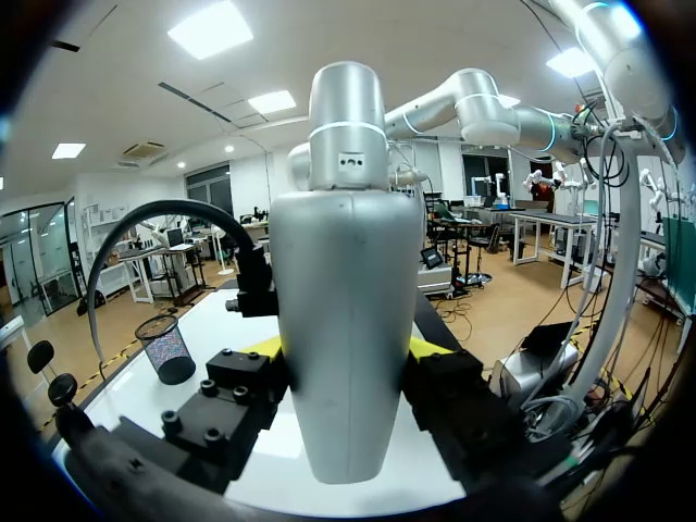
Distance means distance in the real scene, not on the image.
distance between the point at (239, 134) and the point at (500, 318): 4.7m
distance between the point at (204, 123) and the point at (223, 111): 0.5m
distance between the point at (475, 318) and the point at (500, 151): 5.4m
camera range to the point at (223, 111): 2.6m
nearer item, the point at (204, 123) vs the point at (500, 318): the point at (500, 318)
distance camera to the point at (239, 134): 3.5m
